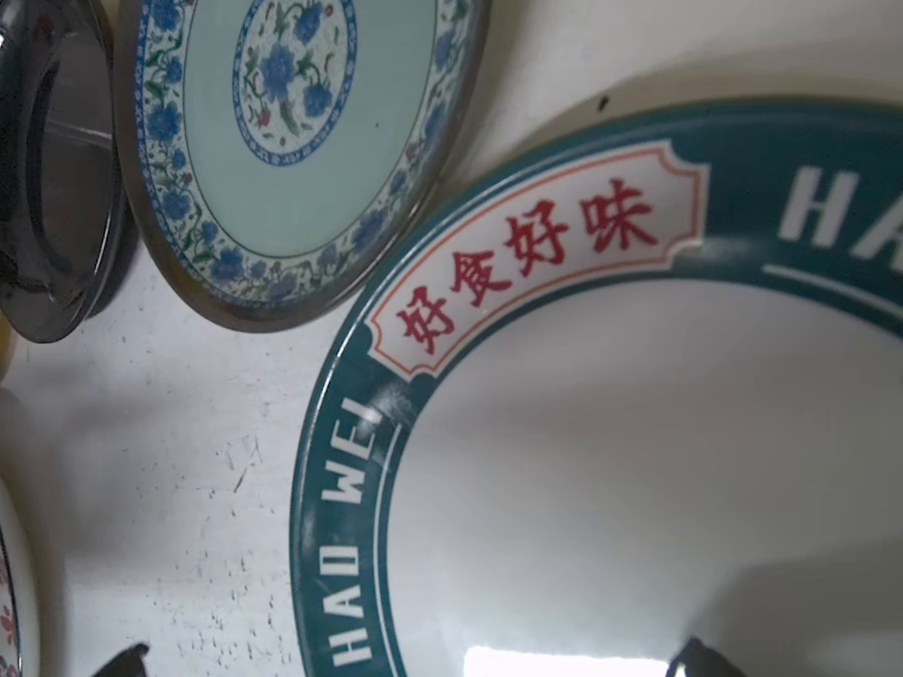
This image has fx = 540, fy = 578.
### If the robot kept only the right half of the image, would the part of the blue-patterned dish at column 300, row 41 still be visible?
no

### If the camera rolled a half turn around its lens axis, which side of the image would the lettered plate at column 759, row 384 be on, right or left?
left

### Which side edge of the frame is the blue-patterned dish at column 300, row 41 closest to: right or left?
left

